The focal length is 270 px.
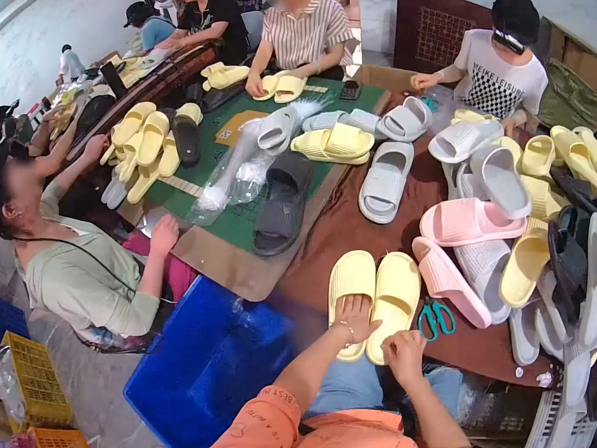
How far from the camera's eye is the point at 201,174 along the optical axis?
3.019ft

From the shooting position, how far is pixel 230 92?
113.9 cm

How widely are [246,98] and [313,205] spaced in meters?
0.730

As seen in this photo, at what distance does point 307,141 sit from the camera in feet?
2.650

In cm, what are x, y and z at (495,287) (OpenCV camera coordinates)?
(46.0, 14.2, 47.8)

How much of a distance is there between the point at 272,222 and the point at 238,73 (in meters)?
0.956

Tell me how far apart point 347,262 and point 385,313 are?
14.7 centimetres

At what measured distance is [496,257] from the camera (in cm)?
45.8

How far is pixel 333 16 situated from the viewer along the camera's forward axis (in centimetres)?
92.6

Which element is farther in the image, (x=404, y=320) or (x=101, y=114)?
(x=101, y=114)

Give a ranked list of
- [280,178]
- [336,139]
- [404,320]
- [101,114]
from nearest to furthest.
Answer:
[404,320] → [280,178] → [336,139] → [101,114]

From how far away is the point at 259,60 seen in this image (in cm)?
106.6

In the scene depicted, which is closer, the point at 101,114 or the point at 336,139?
the point at 336,139

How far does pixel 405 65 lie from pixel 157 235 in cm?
243.1

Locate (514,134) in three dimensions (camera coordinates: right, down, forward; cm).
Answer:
(84.0, -36.8, 73.3)

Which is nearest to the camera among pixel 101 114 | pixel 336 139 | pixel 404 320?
pixel 404 320

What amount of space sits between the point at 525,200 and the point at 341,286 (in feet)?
1.503

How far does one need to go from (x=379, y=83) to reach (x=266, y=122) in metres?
0.904

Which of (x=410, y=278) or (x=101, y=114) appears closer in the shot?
(x=410, y=278)

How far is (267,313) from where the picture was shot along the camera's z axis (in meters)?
1.022

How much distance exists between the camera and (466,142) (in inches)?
22.42

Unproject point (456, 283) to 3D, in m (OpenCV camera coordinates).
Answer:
(0.325, 0.119, 0.464)

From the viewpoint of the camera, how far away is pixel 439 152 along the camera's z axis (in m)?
0.607
